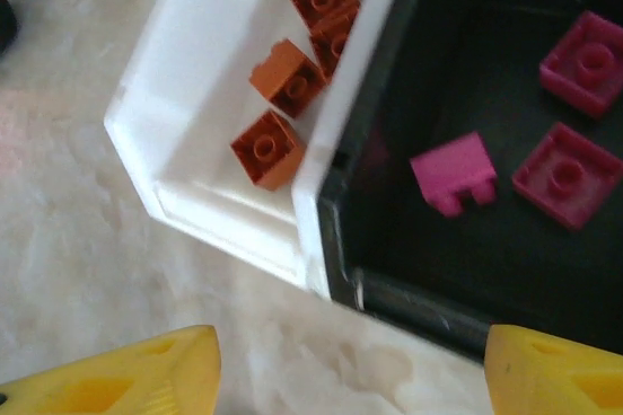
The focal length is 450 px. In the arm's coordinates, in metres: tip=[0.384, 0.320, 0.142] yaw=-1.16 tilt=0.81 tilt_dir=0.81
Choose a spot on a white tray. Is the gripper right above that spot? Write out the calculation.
White tray: pixel (203, 204)
Spot straight below the gripper: (439, 328)
Gap right in the picture ≈ -0.111 m
Gap up in the picture ≈ 0.057 m
Picture right, in the arm's axes = (cos(yaw), sin(yaw)) = (cos(-1.16), sin(-1.16)) = (0.399, -0.917)
Picture up, in the arm's axes = (-sin(yaw), cos(yaw)) = (0.917, 0.399)
Move = gap right × picture right + gap up × picture up = -0.111 × (0.399, -0.917) + 0.057 × (0.917, 0.399) = (0.008, 0.125) m
New position = tip + move = (0.384, 0.320) + (0.008, 0.125) = (0.392, 0.445) m
Distance to move = √(0.008² + 0.125²) = 0.125 m
Lined up (within 0.02 m)? 0.125 ≥ 0.02, so no
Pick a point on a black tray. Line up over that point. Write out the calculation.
Black tray: pixel (440, 299)
Spot straight below the gripper: (439, 328)
Gap right in the picture ≈ 0.003 m
Gap up in the picture ≈ 0.011 m
Picture right, in the arm's axes = (cos(yaw), sin(yaw)) = (cos(-1.16), sin(-1.16)) = (0.399, -0.917)
Picture up, in the arm's axes = (-sin(yaw), cos(yaw)) = (0.917, 0.399)
Move = gap right × picture right + gap up × picture up = 0.003 × (0.399, -0.917) + 0.011 × (0.917, 0.399) = (0.011, 0.002) m
New position = tip + move = (0.384, 0.320) + (0.011, 0.002) = (0.395, 0.322) m
Distance to move = √(0.011² + 0.002²) = 0.011 m
Lined up already (within 0.02 m)? 0.011 < 0.02, so yes
